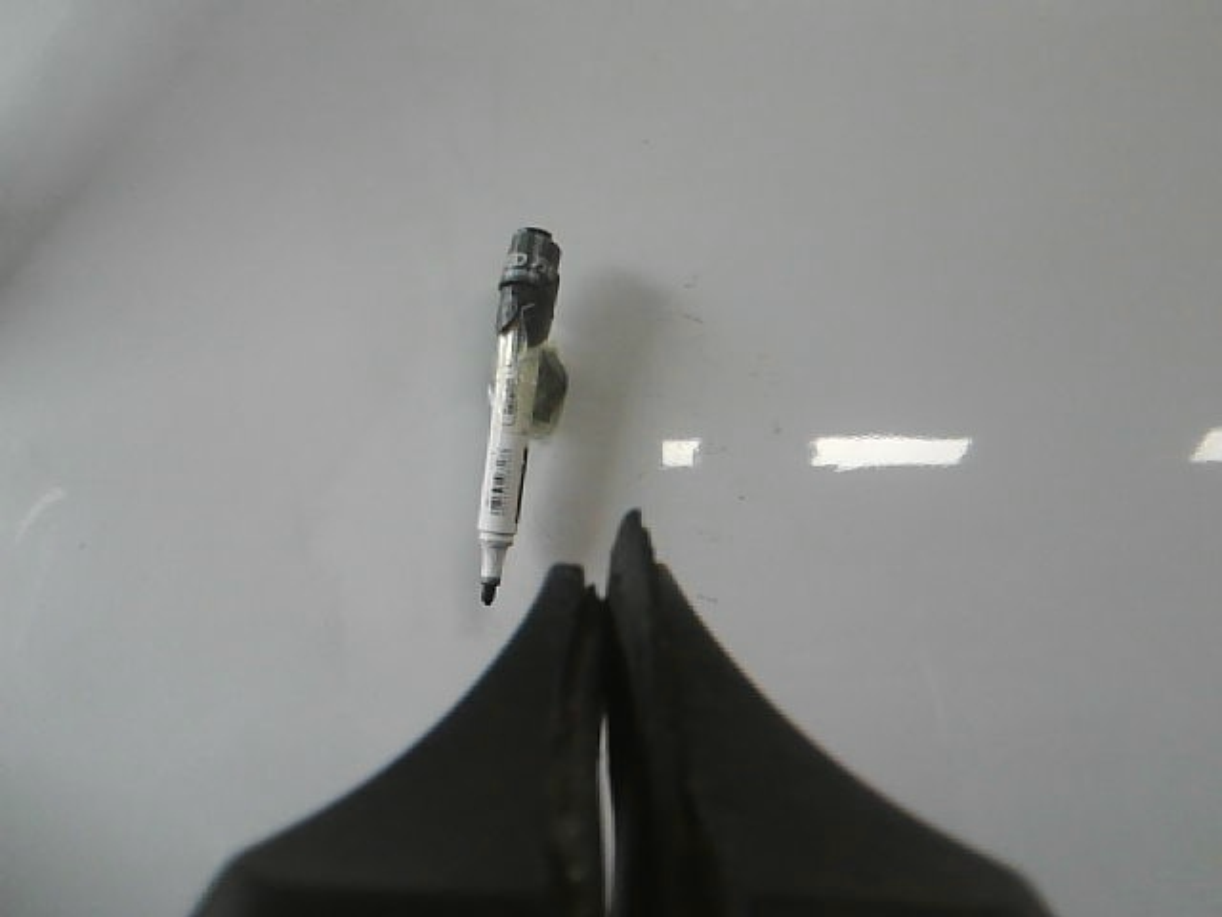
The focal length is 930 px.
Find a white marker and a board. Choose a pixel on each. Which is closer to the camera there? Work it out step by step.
White marker: pixel (510, 440), depth ≈ 34.1 cm
Board: pixel (955, 230), depth ≈ 37.6 cm
Comparison: 34.1 < 37.6
Closer: white marker
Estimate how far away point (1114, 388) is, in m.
0.371
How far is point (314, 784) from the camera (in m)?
0.353
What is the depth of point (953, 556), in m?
0.363
